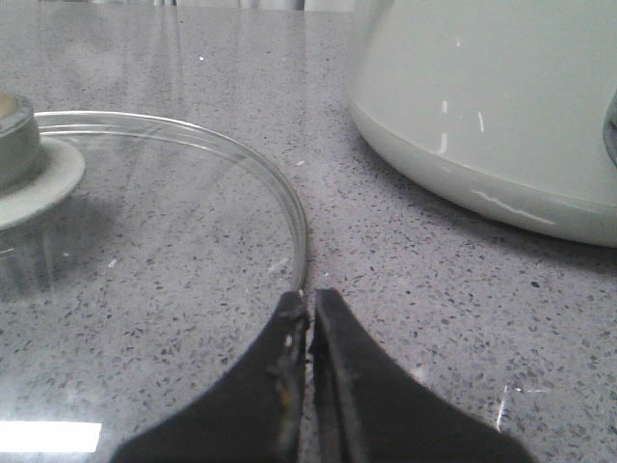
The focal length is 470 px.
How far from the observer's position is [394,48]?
210 mm

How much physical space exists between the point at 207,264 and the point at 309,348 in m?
0.10

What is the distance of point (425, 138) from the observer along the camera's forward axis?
205 millimetres

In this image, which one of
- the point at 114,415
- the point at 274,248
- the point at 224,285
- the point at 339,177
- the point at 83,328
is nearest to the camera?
the point at 114,415

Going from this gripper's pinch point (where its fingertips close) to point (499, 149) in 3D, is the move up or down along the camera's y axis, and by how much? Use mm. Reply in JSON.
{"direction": "up", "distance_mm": 57}

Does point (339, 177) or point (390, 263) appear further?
point (339, 177)

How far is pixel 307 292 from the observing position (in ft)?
0.62

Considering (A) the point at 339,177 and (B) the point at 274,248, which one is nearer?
(B) the point at 274,248

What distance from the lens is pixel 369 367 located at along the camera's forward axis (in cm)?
7.7

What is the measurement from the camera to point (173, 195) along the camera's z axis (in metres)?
0.24

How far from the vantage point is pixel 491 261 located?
0.690 feet

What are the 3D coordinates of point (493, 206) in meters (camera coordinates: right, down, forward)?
(0.079, -0.002, 0.204)

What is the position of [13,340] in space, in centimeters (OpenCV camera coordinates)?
(-10.2, 4.4, 16.5)

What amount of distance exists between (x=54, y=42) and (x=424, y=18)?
38.6 cm

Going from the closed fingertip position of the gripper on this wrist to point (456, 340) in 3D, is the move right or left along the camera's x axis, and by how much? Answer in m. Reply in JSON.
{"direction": "right", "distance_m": 0.054}

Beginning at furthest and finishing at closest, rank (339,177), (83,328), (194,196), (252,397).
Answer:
(339,177), (194,196), (83,328), (252,397)

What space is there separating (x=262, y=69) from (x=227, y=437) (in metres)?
0.38

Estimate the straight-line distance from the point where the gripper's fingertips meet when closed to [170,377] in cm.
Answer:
6.3

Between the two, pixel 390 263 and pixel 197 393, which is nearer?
pixel 197 393

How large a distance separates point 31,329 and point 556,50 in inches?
8.09

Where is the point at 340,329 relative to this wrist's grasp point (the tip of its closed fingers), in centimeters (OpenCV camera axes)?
(0.6, -1.1, -2.5)

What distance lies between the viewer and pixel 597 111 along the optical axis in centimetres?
16.3

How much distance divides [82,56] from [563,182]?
39.6 cm

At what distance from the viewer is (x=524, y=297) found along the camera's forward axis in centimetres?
19.3

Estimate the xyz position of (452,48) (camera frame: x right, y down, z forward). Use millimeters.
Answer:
(55, -63, 185)

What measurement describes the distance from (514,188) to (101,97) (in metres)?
0.28

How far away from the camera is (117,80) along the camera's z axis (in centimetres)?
37.2
